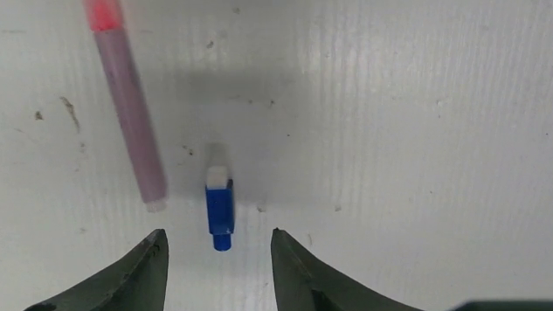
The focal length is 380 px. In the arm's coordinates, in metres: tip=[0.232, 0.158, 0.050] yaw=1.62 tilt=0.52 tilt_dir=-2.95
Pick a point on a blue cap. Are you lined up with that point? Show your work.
Blue cap: pixel (218, 202)
Going straight down, the gripper lands at: (226, 213)
Gap right in the picture: about -0.004 m
Gap up in the picture: about 0.005 m
Picture right, in the arm's axes = (cos(yaw), sin(yaw)) = (cos(1.62), sin(1.62)) = (-0.049, 0.999)
Picture up, in the arm's axes = (-sin(yaw), cos(yaw)) = (-0.999, -0.049)
Move = gap right * picture right + gap up * picture up = -0.004 * (-0.049, 0.999) + 0.005 * (-0.999, -0.049) = (-0.005, -0.004) m
Goal = tip + move = (0.232, 0.158) + (-0.005, -0.004) = (0.227, 0.154) m
Length of the move = sqrt((-0.005)^2 + (-0.004)^2) = 0.006 m
Lined up (within 0.02 m)? 0.006 < 0.02, so yes
